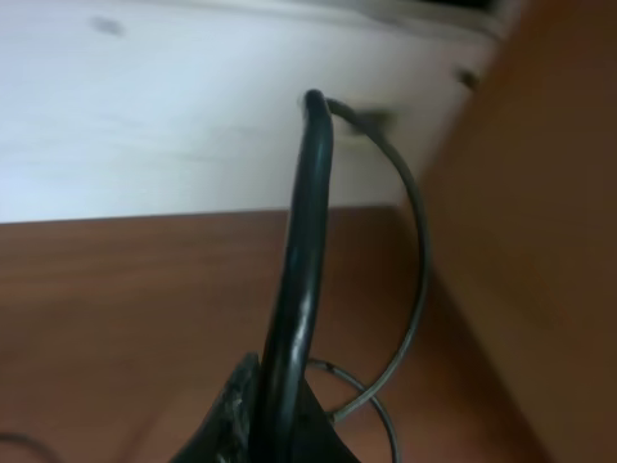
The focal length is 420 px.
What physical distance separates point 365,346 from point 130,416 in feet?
1.20

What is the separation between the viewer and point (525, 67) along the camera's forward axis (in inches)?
26.36

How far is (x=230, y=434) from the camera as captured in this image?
6.0cm

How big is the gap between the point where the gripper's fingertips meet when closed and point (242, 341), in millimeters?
552

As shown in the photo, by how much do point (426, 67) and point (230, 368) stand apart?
1.811ft

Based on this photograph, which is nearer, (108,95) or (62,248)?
(108,95)

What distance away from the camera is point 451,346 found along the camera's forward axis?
738 millimetres

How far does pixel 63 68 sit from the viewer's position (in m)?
0.48

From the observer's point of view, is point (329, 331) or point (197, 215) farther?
point (197, 215)

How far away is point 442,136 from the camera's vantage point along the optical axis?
2.672ft

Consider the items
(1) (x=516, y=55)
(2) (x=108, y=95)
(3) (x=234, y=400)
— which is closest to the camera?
(3) (x=234, y=400)

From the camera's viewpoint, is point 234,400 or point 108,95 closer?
point 234,400

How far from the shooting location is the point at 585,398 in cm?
61.0

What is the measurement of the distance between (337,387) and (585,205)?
16.86 inches

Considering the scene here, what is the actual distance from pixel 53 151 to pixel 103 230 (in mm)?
162

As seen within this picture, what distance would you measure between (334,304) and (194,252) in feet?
0.84

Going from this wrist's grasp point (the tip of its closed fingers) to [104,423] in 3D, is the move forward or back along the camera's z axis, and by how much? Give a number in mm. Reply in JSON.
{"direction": "forward", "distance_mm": 397}

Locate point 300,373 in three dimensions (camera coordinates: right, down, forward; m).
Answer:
(-0.002, 0.027, 0.079)

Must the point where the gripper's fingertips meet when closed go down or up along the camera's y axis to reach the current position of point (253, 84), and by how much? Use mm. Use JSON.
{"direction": "up", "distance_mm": 245}

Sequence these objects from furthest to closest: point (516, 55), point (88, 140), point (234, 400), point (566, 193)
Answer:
point (516, 55)
point (566, 193)
point (88, 140)
point (234, 400)

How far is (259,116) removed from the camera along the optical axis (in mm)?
638

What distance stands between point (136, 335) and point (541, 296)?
0.60 meters

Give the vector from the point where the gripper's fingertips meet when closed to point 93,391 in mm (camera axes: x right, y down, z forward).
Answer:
(-267, 171, 415)

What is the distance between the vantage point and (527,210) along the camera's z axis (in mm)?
677

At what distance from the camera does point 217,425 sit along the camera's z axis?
6.2cm

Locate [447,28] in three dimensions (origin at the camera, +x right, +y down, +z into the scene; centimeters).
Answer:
(21.1, -30.9, 65.3)

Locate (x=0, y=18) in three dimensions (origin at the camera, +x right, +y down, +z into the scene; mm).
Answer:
(-335, -232, 421)
